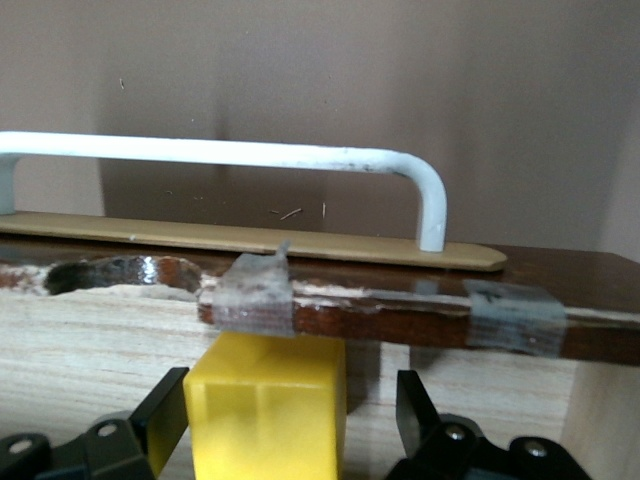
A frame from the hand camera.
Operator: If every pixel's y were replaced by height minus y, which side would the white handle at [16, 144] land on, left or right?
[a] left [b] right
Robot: [a] left
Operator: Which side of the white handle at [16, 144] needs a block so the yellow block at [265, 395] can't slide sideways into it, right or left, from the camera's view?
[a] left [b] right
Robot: [b] right
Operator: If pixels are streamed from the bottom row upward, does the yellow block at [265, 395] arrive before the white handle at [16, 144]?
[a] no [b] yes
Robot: [b] yes
